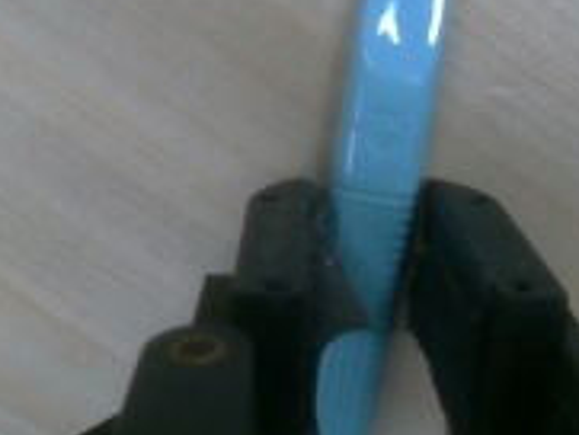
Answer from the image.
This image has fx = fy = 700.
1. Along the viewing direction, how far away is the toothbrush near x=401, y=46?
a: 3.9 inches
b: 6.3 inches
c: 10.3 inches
a
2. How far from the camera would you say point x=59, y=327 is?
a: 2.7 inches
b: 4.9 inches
b
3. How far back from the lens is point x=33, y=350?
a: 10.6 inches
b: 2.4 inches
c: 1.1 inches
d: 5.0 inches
d
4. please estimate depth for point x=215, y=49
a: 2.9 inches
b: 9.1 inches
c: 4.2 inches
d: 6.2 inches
c
